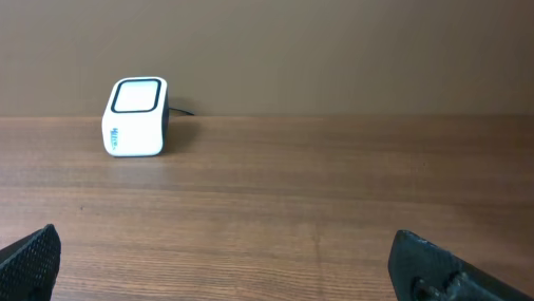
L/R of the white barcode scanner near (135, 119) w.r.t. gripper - Left
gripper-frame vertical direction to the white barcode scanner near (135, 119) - Down
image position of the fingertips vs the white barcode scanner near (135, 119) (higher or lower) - Lower
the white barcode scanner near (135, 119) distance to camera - 497 millimetres
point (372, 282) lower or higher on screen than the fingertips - Lower
